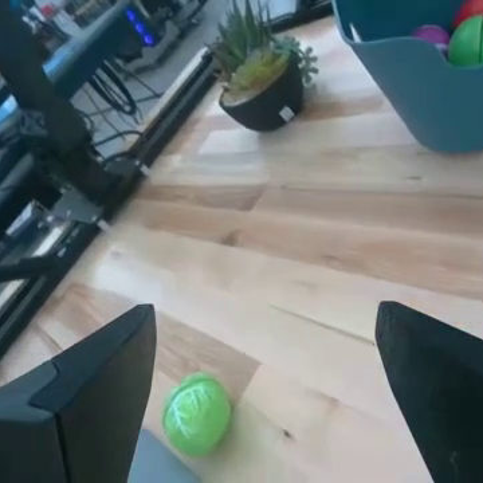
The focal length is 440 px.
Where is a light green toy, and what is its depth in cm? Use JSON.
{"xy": [195, 417], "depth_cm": 28.0}
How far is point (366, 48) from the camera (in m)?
0.275
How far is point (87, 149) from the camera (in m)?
0.643
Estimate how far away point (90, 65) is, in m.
1.055
